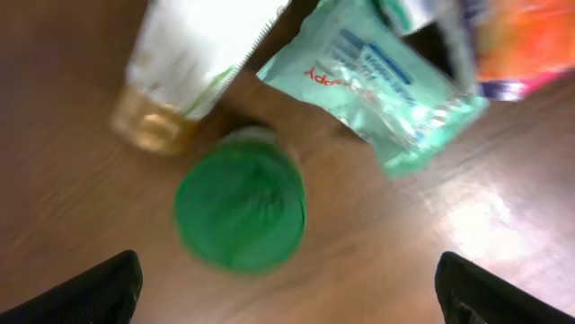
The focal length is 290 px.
After rotating the image 180 degrees, would the green-lidded jar at [240, 196] be shown higher than the packet at [346, 67]? -> yes
On the horizontal interval spanning the centers of the green-lidded jar at [240, 196] and the packet at [346, 67], which end, left or right, is the green-lidded jar at [240, 196] at? -> left
Is the packet at [346, 67]'s pixel column index in the image higher than the green-lidded jar at [240, 196]'s? -> yes
